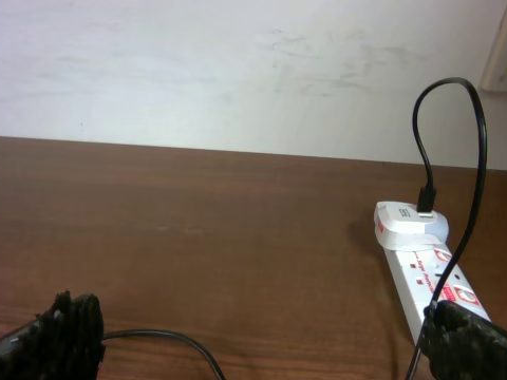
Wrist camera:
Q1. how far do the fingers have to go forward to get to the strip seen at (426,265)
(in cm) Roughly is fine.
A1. 21

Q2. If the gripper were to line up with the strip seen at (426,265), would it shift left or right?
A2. right

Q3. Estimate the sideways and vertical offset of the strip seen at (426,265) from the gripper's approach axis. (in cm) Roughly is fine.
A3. 15 to the right, 14 down

